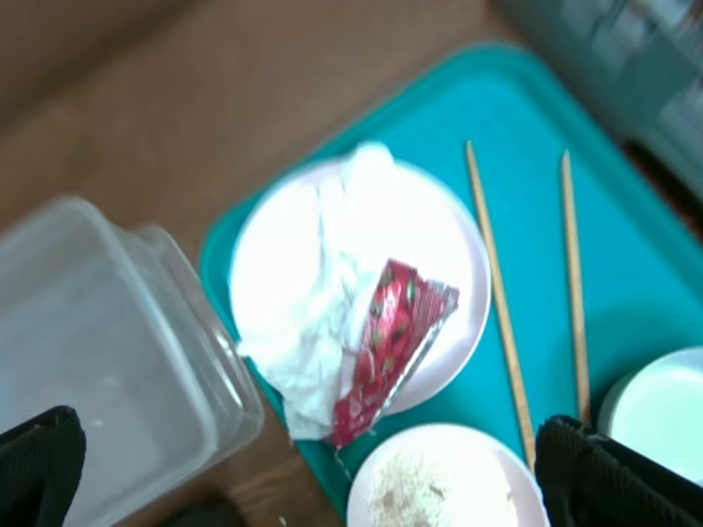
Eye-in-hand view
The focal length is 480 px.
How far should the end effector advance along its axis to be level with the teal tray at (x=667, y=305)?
Depth-wise, along the approach, the teal tray at (x=667, y=305) lies in front of the fingers by 211 mm.
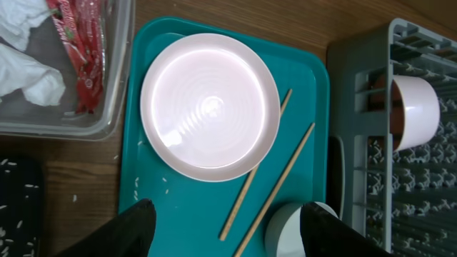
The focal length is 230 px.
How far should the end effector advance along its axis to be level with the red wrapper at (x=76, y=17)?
Depth-wise, along the approach, the red wrapper at (x=76, y=17) lies in front of the fingers by 179 mm.
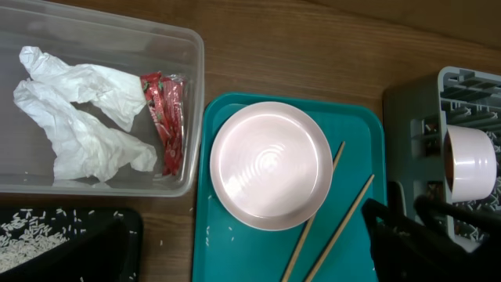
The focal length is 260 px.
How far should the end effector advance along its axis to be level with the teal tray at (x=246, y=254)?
Depth-wise, along the approach, the teal tray at (x=246, y=254) lies in front of the fingers by 182 mm.
